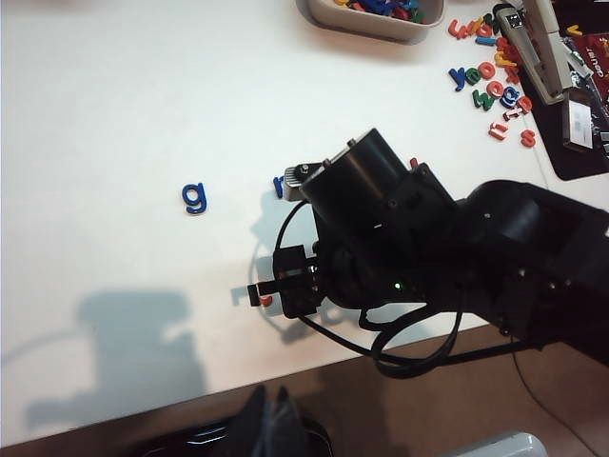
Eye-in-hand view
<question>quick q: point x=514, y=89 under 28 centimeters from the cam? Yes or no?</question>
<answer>no</answer>
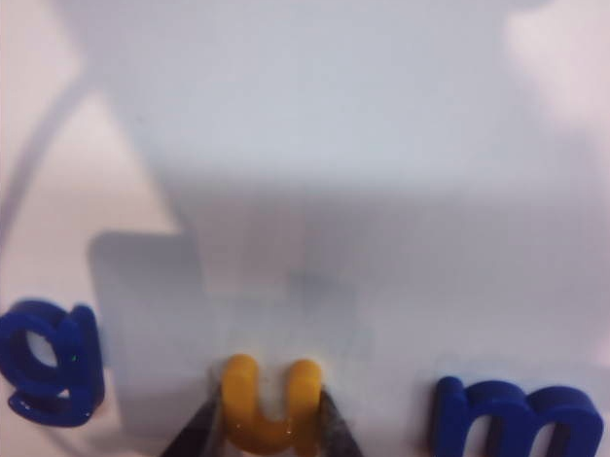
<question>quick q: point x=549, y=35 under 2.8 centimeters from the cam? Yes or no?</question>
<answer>no</answer>
